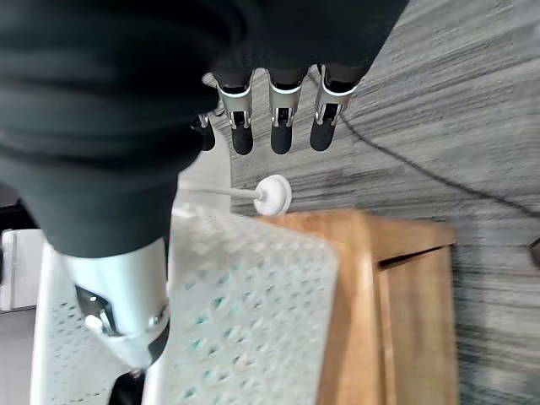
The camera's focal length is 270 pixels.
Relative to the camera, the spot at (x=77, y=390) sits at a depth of 0.293 m.
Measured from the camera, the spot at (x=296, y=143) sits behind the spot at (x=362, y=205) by 0.148 m.
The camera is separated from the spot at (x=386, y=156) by 0.579 m.
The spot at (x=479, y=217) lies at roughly 0.459 m from the camera.
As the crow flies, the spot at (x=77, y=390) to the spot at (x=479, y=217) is 0.638 m.
